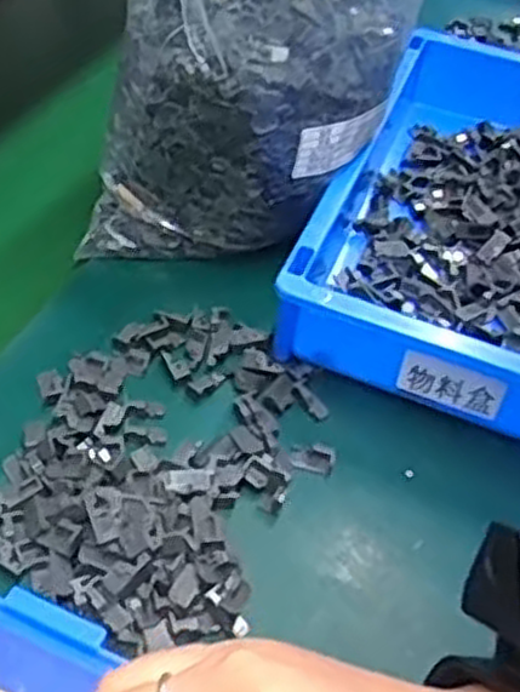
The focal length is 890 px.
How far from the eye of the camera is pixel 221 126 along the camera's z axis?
0.458 metres

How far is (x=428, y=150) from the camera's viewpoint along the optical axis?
627mm

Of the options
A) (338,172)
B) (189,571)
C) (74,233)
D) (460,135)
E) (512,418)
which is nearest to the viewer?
(189,571)

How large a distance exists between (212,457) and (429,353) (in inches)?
4.66

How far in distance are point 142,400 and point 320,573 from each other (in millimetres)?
125

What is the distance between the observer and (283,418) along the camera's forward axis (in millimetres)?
473

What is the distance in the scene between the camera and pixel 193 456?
1.464ft

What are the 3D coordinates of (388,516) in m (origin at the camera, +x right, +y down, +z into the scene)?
(0.061, 0.081, 0.449)

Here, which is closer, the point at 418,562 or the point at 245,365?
the point at 418,562

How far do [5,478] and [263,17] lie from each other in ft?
0.923

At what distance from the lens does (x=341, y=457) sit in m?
0.464

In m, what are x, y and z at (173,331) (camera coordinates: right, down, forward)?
(-0.049, -0.009, 0.502)

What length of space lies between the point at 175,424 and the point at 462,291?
0.185 m

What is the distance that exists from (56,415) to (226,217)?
150mm

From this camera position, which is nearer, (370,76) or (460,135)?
(370,76)

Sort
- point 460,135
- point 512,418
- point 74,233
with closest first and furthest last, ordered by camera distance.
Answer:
1. point 512,418
2. point 74,233
3. point 460,135

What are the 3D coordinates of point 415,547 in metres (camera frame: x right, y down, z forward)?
(0.072, 0.093, 0.441)

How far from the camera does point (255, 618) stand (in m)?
0.402

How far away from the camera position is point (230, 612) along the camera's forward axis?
395 millimetres

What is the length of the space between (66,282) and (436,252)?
22.6 centimetres

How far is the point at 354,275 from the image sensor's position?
1.741 ft

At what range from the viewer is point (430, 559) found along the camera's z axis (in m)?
0.439

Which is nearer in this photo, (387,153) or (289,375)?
(289,375)
